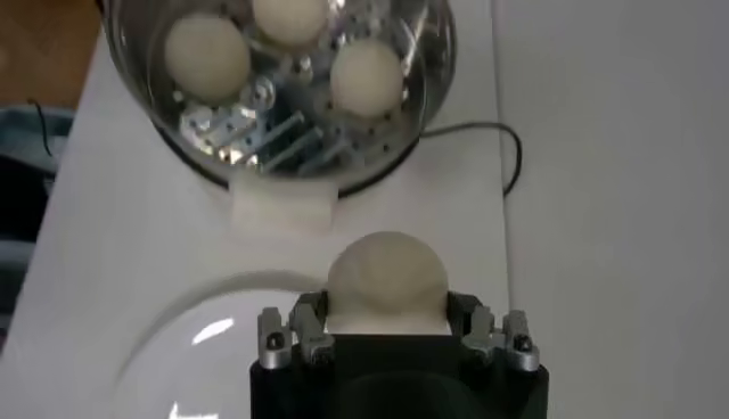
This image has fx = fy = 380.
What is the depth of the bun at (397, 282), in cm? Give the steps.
Physical span ≈ 7.4 cm
Opposite edges: (327, 282), (448, 282)
Apparent span = 448 - 327 = 121 px
Depth = focal length × physical span / apparent span = 380 × 7.4 / 121 = 23.2 cm
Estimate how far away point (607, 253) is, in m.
0.547
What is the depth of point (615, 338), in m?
0.503
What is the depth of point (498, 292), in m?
0.523
